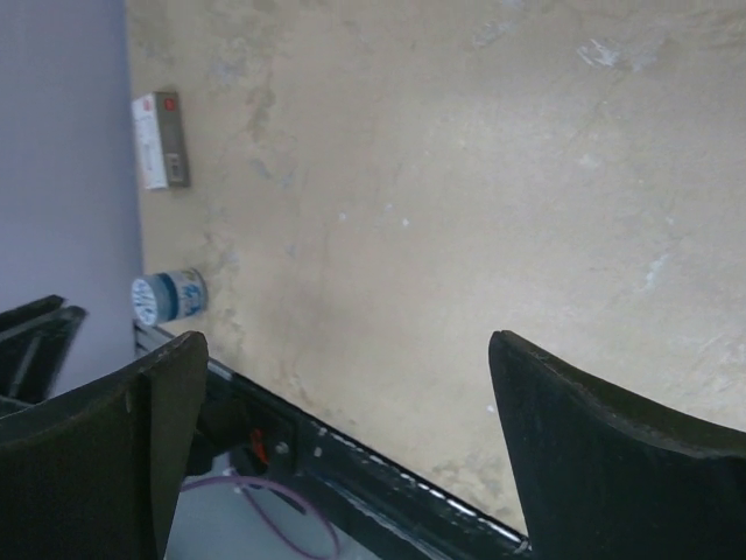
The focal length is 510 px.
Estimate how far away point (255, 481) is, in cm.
62.3
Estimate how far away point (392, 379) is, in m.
0.469
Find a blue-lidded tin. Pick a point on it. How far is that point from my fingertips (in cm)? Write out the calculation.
Where the fingertips would meet: pixel (347, 340), depth ≈ 15.0 cm
Blue-lidded tin: pixel (167, 292), depth ≈ 62.1 cm
Ahead = object depth − fingertip depth = 62.1 − 15.0 = 47.1 cm
Right of the fingertips ≈ -22.7 cm
Down from the fingertips ≈ -1.0 cm
Total distance = √(ahead² + right² + down²) = √(47.1² + (-22.7)² + (-1.0)²) = 52.3 cm
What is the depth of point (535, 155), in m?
0.340
